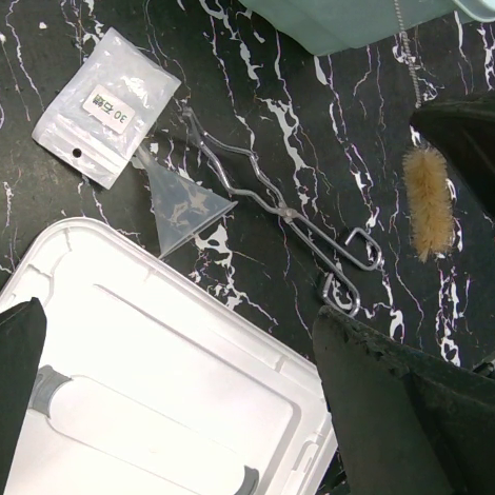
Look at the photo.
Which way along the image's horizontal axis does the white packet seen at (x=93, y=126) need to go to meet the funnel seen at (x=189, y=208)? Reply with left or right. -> Right.
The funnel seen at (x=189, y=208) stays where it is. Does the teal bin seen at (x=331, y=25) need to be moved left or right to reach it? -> Left.
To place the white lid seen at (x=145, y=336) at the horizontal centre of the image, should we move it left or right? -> Right.
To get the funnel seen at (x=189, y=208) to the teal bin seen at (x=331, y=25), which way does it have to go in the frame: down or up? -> Up.
